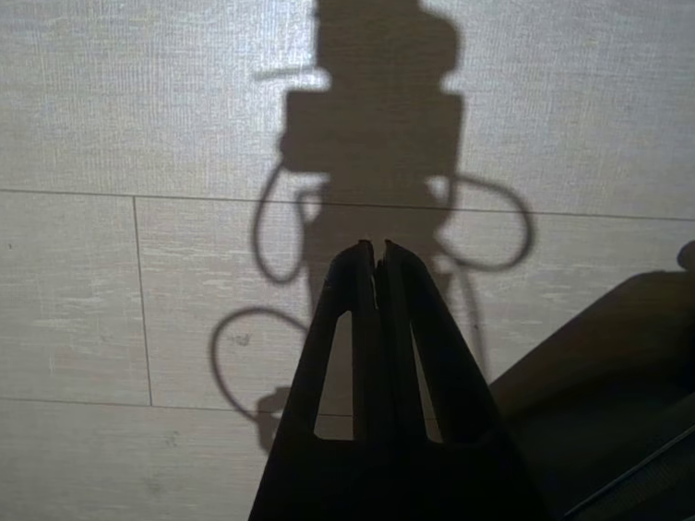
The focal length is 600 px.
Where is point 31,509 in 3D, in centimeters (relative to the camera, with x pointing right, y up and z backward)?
(-31.6, -24.9, -57.4)

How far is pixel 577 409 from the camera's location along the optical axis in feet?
1.668

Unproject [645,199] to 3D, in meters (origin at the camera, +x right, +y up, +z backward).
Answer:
(0.233, 0.047, -0.481)

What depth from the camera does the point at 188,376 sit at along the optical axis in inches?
20.64

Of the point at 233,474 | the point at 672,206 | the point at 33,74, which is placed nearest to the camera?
the point at 33,74

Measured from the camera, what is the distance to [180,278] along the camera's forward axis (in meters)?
0.493

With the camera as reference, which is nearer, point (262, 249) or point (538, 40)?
point (538, 40)

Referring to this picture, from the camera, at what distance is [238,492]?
56.8 centimetres

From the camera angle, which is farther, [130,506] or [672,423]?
[130,506]

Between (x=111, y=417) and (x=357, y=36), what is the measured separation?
1.285ft

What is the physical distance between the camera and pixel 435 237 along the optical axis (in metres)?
0.487

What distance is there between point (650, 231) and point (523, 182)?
0.113 meters

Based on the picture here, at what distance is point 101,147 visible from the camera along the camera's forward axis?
0.456 meters

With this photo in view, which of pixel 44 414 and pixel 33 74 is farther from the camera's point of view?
pixel 44 414

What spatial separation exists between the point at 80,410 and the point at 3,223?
182mm

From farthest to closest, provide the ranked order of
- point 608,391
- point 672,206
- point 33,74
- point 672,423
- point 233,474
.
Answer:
point 233,474 → point 608,391 → point 672,206 → point 33,74 → point 672,423

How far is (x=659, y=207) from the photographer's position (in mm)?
483

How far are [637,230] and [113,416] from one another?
47.9 centimetres

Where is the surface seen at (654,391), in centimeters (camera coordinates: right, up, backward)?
(25.0, -10.7, -49.3)

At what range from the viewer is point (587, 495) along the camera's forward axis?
0.345m

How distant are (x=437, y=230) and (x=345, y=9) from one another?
0.586 feet

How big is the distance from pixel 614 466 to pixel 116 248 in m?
0.391

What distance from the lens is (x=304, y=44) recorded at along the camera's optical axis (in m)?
0.436
